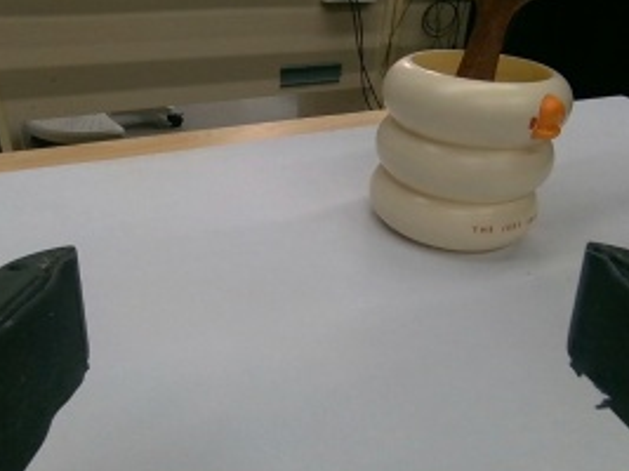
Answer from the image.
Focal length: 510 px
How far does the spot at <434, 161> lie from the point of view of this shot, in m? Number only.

0.284

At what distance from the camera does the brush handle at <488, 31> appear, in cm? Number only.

29.2

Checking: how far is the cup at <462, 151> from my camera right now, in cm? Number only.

27.8

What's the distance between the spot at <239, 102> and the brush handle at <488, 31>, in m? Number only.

1.360

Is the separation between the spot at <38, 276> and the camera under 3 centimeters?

no

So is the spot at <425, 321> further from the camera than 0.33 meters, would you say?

no

